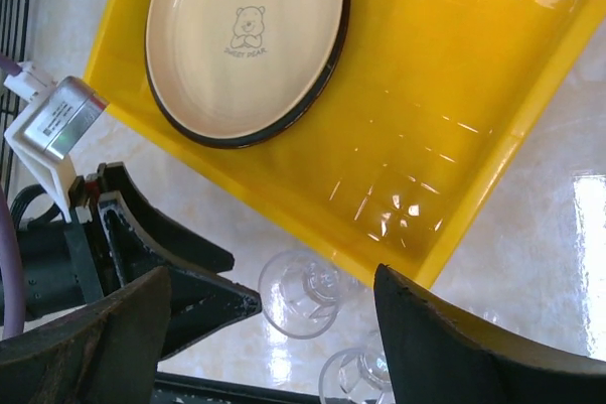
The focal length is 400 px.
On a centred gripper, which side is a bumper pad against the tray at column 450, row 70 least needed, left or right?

left

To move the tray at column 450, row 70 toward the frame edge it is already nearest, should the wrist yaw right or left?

left

